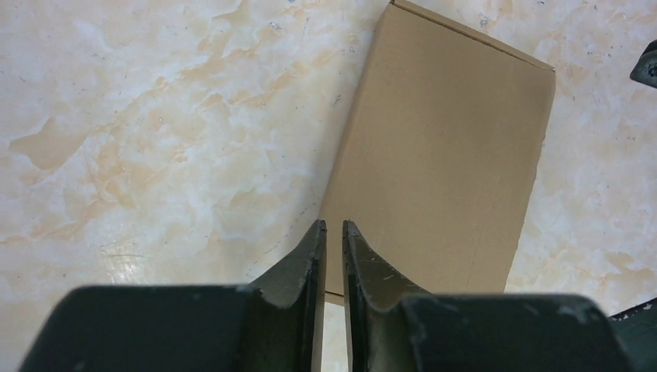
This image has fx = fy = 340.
<question>Compare the depth of the surface at (x=613, y=249) and the surface at (x=382, y=25); which is closer to the camera?</question>
<answer>the surface at (x=382, y=25)</answer>
<question>Tell me how far into the scene the surface at (x=534, y=98) sits, measured from the camera. (Unit: mm)</question>
<answer>about 235 millimeters</answer>
<question>Compute the norm of the vector from the surface at (x=613, y=249) to the surface at (x=382, y=25). (Unit: mm)</question>
<answer>about 269 millimeters</answer>
<question>What depth does the camera see the surface at (x=18, y=122) at in mm?</question>
<answer>about 206 millimeters</answer>
